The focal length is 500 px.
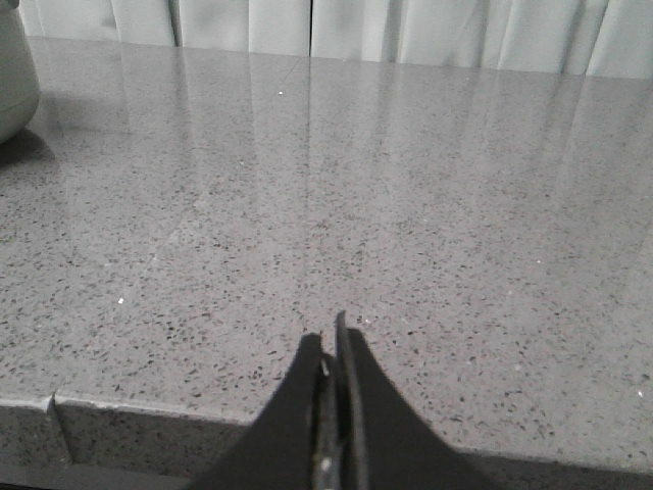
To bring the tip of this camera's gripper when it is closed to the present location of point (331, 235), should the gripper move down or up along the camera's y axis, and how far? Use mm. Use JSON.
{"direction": "up", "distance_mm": 31}

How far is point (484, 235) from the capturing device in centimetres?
31.0

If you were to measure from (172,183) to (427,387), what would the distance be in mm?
230

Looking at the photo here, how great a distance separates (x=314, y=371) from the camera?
0.094 m

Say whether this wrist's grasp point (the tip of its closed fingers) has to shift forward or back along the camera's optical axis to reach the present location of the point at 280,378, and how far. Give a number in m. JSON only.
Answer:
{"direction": "forward", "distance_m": 0.087}

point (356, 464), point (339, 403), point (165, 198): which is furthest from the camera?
point (165, 198)

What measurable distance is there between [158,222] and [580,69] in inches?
25.84

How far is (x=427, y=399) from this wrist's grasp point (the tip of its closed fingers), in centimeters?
9.5

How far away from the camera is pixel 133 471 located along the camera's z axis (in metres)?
0.197

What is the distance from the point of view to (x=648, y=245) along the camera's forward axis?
30.7cm

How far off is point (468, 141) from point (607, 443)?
1.033 feet

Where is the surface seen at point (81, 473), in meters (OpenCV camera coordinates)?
(-0.095, 0.094, 0.199)

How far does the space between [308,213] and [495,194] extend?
13.9 cm

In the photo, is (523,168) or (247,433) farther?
(523,168)

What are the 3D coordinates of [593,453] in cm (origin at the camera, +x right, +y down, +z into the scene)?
(9.6, 7.8, 18.0)

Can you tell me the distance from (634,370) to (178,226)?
24.4 centimetres

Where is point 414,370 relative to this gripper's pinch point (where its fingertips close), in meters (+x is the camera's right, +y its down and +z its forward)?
(0.035, 0.025, 0.094)

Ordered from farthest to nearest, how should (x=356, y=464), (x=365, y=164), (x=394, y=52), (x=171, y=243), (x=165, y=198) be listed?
(x=394, y=52)
(x=365, y=164)
(x=165, y=198)
(x=171, y=243)
(x=356, y=464)

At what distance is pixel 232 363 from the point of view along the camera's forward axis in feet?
0.686

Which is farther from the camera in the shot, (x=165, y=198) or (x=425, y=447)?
(x=165, y=198)

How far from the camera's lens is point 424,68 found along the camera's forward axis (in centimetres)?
70.3

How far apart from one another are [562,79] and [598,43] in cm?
7.6

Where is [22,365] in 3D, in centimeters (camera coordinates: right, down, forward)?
(-12.1, 5.3, 20.3)

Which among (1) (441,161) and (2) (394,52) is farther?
(2) (394,52)

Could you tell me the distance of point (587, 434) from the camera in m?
0.187

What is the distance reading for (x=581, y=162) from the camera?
0.419 meters

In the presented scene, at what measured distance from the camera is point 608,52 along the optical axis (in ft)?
2.276
